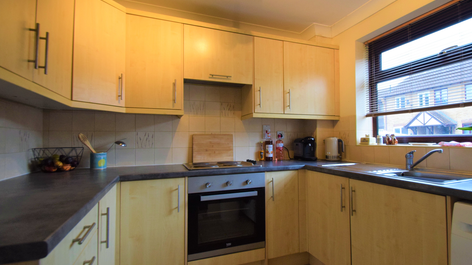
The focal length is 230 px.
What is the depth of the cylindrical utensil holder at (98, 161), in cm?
188.7
